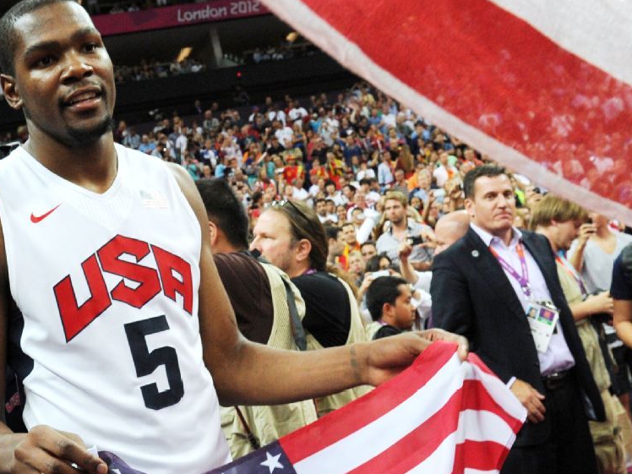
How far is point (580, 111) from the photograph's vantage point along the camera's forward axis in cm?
134

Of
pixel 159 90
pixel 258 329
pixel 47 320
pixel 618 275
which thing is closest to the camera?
pixel 47 320

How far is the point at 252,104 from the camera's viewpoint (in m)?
29.7

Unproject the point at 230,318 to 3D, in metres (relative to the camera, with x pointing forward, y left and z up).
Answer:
(2.36, 0.20, -0.19)

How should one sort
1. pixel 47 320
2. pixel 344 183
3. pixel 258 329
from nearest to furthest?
pixel 47 320 → pixel 258 329 → pixel 344 183

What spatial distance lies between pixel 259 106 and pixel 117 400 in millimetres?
27437

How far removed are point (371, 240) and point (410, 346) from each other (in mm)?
8850

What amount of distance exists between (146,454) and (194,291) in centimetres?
40

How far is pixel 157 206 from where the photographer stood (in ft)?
7.19

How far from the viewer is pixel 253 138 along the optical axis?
2518cm

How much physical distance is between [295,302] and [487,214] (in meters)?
1.04

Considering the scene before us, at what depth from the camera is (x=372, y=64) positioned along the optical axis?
1261 millimetres

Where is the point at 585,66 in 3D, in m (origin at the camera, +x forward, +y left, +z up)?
(1.33, -0.35, 0.22)

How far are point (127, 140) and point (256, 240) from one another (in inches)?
846

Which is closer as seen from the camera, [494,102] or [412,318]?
[494,102]

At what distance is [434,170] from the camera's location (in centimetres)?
1555

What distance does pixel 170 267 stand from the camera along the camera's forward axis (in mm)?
2118

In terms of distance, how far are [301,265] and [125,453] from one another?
2.60 metres

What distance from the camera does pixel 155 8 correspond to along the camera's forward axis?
32714 mm

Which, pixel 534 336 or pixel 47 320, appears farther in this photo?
pixel 534 336

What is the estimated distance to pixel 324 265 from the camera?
15.0ft

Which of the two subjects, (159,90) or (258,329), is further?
(159,90)

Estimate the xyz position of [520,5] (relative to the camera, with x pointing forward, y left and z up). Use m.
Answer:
(1.31, -0.26, 0.30)
